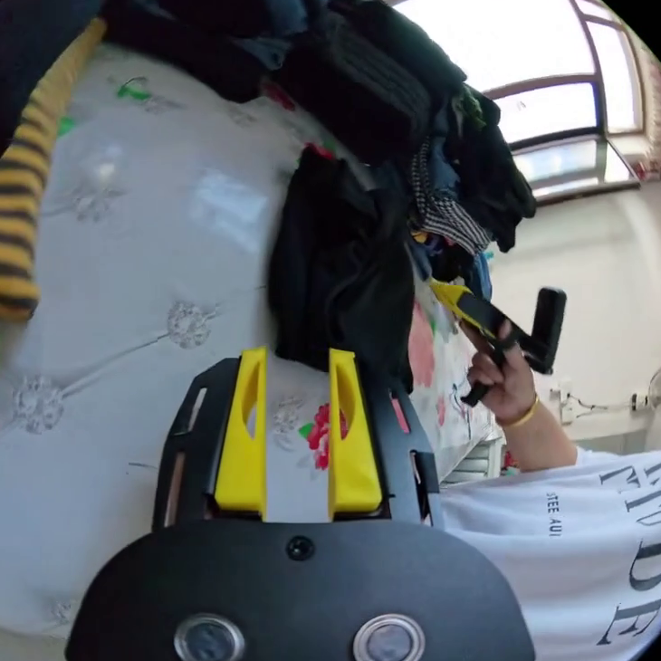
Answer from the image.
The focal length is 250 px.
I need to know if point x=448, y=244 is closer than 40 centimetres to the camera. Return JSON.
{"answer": false}
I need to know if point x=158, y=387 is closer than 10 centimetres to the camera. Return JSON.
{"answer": false}
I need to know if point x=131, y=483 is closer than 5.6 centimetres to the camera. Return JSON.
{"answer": false}
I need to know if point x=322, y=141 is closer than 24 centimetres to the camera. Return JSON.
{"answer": false}
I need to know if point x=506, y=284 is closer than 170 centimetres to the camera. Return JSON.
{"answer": false}
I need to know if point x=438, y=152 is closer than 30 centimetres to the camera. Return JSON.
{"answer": false}
